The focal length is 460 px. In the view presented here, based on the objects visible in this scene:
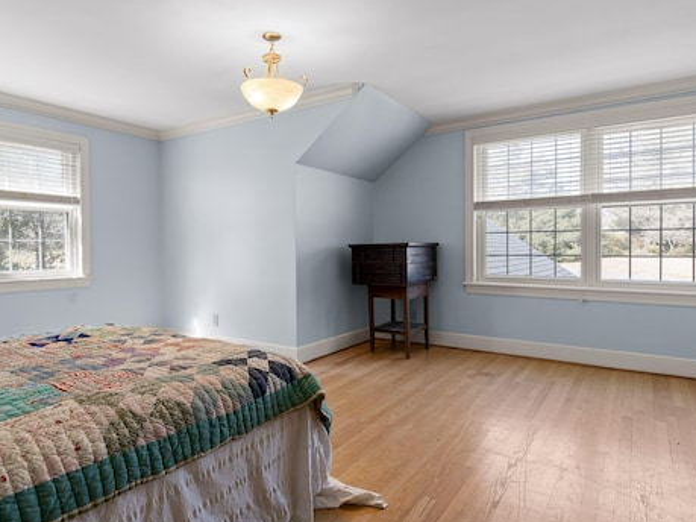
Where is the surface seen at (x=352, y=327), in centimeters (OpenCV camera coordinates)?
(3, 73, 518)

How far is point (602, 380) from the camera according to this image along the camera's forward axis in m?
4.02

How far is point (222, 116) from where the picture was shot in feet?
15.0

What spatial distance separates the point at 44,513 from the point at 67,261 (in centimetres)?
393

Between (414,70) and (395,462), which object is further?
(414,70)

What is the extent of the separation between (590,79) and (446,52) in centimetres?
142

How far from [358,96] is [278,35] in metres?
1.18

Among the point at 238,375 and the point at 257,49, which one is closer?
the point at 238,375

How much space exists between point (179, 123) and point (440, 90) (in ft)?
8.92

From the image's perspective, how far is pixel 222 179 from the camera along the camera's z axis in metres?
4.72

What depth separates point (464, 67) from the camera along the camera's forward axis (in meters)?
3.54

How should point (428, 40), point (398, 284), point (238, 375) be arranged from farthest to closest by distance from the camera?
1. point (398, 284)
2. point (428, 40)
3. point (238, 375)

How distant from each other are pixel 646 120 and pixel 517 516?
362 cm

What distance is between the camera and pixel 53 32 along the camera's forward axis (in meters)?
2.66

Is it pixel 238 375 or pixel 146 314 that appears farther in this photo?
pixel 146 314

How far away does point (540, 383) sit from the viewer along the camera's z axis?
12.8 feet

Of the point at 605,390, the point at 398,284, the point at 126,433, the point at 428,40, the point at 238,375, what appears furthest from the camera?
the point at 398,284

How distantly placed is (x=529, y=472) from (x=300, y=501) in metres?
1.23

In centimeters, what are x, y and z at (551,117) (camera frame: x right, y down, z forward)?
(190, -136, 456)

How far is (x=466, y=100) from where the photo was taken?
14.2 feet

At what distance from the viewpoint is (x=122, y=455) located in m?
1.23

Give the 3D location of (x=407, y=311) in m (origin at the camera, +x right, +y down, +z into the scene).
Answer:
(0.55, 0.49, 4.58)

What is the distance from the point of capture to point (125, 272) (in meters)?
4.81
